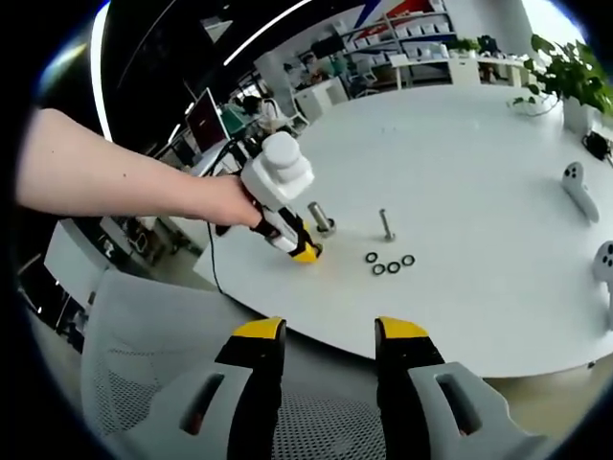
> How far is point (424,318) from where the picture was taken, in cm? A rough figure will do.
Approximately 20 centimetres.
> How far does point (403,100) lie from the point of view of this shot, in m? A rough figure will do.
Approximately 0.72 metres.
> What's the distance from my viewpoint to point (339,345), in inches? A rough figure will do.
Approximately 9 inches.
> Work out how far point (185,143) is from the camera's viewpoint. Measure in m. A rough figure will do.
Approximately 3.81 metres.
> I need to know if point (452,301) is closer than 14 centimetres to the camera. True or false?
False.
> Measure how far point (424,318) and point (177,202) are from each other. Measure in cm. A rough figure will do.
Approximately 31 centimetres.
